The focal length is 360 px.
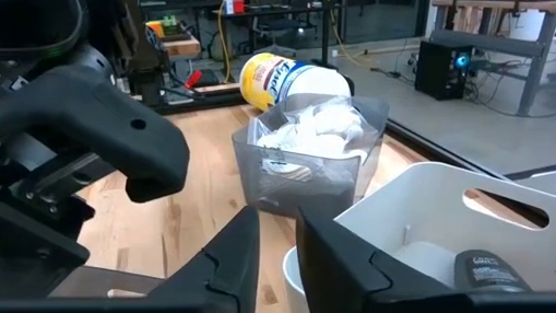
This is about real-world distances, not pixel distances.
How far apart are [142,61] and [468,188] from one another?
0.568 meters

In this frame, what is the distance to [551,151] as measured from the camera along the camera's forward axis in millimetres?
2531

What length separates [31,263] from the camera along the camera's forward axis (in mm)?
129

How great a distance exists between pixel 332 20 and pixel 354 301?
515.9 cm

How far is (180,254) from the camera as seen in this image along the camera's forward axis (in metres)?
0.336

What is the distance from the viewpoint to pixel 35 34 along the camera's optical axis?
0.158 metres

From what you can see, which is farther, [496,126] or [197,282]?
[496,126]

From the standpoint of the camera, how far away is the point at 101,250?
1.120ft

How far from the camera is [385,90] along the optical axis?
4038mm

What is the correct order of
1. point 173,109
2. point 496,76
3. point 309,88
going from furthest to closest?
point 496,76 → point 173,109 → point 309,88

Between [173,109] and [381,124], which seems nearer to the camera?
[381,124]

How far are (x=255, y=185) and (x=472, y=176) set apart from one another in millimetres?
201

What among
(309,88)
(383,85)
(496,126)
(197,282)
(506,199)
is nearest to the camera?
(197,282)

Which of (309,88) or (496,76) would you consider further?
(496,76)

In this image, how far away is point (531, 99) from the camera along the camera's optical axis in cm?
307.8

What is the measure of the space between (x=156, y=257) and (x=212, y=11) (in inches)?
167.45

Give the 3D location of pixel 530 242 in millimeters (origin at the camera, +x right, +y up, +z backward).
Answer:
(190, -65, -281)

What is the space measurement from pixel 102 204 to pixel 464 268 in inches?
15.14

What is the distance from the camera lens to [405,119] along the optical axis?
3.162 m

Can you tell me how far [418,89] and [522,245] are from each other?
3.962 m

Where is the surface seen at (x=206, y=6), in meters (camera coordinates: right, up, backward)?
(-0.808, 1.695, -3.991)

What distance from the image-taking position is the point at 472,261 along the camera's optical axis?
0.924 feet

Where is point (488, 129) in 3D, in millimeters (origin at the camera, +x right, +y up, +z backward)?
(1653, 209, -2929)
